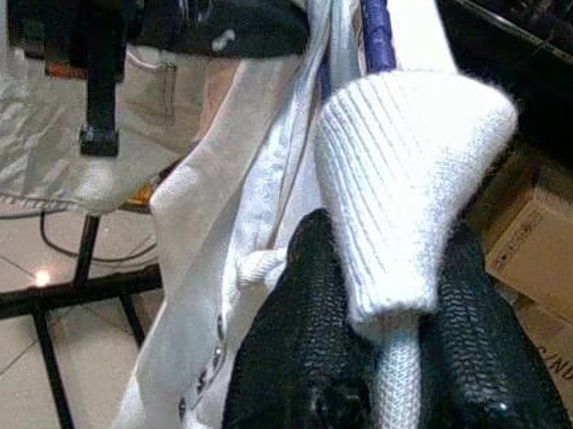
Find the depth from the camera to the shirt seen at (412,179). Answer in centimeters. 6.5
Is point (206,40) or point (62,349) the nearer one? point (206,40)
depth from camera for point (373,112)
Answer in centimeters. 6.9
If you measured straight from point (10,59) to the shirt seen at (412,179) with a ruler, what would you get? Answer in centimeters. 18.1
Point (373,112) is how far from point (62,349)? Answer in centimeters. 100.8
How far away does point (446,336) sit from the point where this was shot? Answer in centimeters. 6.2
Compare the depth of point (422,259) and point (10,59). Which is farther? point (10,59)
